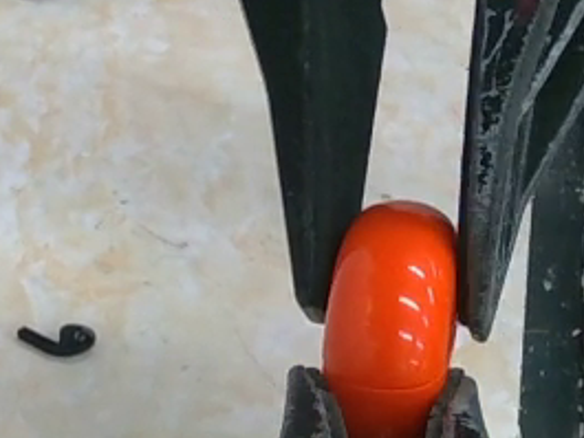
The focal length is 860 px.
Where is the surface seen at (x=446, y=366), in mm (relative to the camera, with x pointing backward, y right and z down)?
(-133, 24, 23)

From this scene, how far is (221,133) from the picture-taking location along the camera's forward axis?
0.50m

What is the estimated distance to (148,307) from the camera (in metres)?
0.41

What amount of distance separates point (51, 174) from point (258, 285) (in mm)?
122

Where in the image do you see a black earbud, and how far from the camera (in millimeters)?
(62,346), 383 millimeters

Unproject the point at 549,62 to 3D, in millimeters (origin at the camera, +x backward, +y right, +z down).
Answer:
(-146, 44, -27)

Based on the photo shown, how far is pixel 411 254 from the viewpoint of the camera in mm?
134

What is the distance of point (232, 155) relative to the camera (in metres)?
0.49

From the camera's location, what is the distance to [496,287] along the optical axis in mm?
144

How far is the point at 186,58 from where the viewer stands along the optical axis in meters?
0.54

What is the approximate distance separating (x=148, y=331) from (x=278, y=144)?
274 millimetres

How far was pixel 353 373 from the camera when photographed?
12.8 cm

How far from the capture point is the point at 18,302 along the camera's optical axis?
0.40 metres

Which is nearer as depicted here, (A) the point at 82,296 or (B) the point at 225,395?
(B) the point at 225,395

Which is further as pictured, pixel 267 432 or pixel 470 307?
pixel 267 432

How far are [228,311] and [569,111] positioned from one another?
27.2cm

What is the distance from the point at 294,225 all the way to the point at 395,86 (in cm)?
42.3

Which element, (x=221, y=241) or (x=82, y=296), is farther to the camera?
(x=221, y=241)
